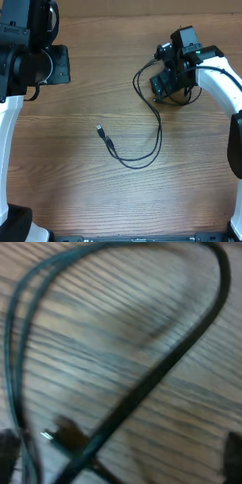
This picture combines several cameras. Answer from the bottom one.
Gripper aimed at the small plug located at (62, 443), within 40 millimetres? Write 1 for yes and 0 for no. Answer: 0
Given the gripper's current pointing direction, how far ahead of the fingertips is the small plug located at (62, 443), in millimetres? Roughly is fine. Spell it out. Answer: thirty-nine millimetres
